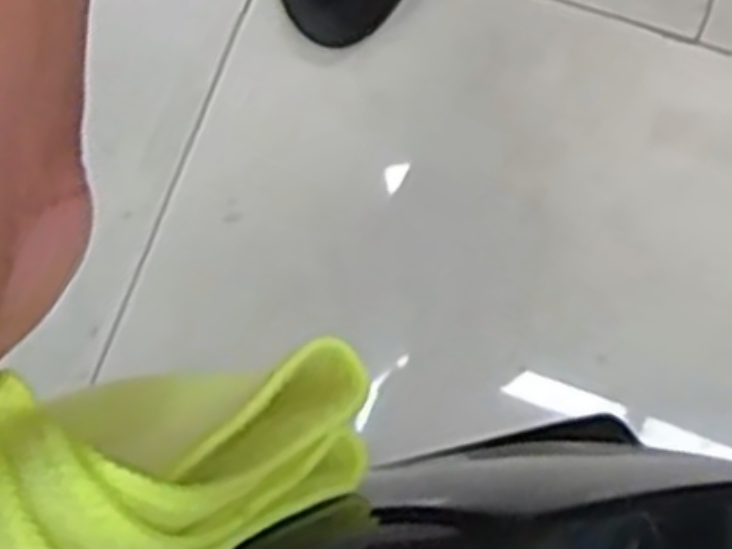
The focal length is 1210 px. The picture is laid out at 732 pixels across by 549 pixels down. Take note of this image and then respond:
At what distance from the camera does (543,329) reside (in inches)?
32.45

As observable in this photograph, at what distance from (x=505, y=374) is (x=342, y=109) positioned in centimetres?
21.9

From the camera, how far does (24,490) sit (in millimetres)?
263

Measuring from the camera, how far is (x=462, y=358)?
82.1 centimetres

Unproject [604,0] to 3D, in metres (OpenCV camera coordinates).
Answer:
(0.178, -0.204, 0.878)

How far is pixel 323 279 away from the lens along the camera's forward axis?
834 mm

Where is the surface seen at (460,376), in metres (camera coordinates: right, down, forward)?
(0.065, 0.066, 0.816)

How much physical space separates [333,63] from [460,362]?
232 mm

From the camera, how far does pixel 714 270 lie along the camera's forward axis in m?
0.818

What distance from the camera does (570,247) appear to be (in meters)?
0.840

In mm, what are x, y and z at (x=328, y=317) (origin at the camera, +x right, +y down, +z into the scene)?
(-24, 27, 828)

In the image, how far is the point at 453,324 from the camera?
2.722 ft

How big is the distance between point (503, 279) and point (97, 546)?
594 millimetres

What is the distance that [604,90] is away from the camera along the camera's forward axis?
0.865 metres

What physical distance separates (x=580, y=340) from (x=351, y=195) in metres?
0.186

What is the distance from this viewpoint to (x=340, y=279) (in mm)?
836
